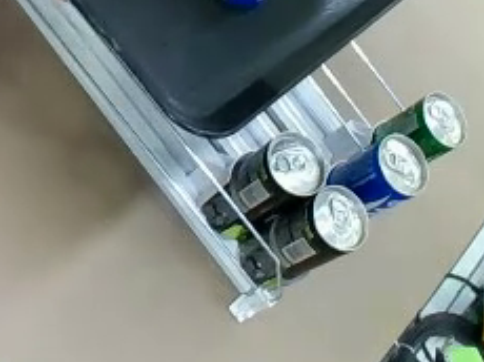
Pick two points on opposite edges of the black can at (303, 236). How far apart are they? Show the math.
Physical size: about 5.0 cm
Opposite edges: (291, 209), (318, 267)
Apparent size = sqrt((318 - 291)^2 + (267 - 209)^2) = 64 px
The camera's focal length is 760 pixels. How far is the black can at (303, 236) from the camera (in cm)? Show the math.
Distance = focal length * physical size / apparent size = 760 * 5.0 / 64 = 59.4 cm
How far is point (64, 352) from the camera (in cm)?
56.5
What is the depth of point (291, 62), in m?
0.538
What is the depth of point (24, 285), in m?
0.572
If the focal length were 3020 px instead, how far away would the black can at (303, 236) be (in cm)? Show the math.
Distance = focal length * physical size / apparent size = 3020 * 5.0 / 64 = 235.9 cm
